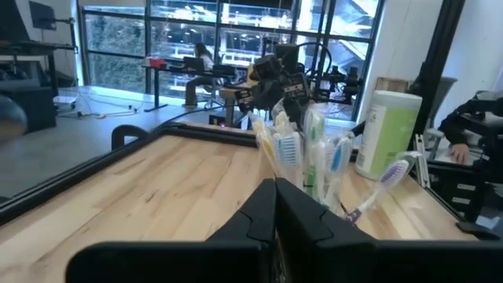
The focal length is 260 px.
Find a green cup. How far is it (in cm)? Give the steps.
Position in the image: (385, 134)
Edges: (375, 179), (398, 92)
Span in the image = sqrt((398 - 375)^2 + (179 - 92)^2) = 90 px
Actual span: about 20.7 cm
Depth = focal length * actual span / span in the image = 260 * 20.7 / 90 = 59.8 cm
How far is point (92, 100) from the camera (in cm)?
467.8
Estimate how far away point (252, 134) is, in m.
0.830
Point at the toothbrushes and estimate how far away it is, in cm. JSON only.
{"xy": [289, 150], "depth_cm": 22.7}
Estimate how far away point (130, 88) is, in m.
5.096
